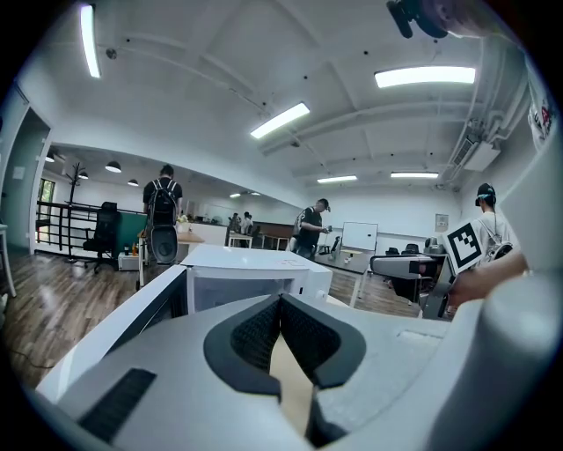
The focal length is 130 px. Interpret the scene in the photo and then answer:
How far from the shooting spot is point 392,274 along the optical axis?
0.17m

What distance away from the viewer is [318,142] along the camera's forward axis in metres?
3.09

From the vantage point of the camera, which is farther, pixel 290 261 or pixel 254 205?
pixel 254 205

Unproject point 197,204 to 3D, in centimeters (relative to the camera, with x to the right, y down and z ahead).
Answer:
(-348.8, -93.9, 498.6)

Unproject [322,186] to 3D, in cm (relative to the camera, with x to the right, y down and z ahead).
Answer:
(172.8, -172.1, 532.0)

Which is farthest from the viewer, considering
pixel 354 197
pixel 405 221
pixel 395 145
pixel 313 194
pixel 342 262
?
pixel 313 194

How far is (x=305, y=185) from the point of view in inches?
220.44

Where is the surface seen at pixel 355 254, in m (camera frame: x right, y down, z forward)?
(2.441, 0.880, 3.985)

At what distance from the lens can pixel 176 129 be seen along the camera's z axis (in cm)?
204.6

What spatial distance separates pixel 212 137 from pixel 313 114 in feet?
7.93

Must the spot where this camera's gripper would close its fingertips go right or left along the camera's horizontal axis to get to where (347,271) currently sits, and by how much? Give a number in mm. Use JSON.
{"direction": "right", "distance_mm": 813}

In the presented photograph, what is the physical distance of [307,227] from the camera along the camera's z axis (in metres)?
2.08

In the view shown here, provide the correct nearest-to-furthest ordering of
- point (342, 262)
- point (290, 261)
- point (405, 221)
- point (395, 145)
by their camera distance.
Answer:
point (290, 261) < point (342, 262) < point (395, 145) < point (405, 221)

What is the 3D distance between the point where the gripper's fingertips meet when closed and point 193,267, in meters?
0.28

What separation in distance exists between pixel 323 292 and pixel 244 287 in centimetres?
34.1

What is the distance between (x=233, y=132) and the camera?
9.974 feet

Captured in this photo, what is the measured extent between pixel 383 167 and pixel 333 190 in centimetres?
217.1

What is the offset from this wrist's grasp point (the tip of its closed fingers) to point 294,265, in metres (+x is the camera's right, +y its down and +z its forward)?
(0.035, 0.073, 0.317)

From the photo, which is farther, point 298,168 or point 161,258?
point 298,168

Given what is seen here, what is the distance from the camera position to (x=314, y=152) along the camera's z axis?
3477 mm

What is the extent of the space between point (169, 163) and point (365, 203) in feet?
18.91

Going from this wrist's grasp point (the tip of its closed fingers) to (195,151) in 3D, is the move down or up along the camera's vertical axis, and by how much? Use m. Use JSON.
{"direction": "up", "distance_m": 1.755}

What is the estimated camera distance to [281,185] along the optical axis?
179.71 inches

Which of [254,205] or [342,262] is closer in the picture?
[342,262]

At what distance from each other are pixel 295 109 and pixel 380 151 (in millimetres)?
2727

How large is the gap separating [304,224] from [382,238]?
139.77 inches

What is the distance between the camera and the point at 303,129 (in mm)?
2693
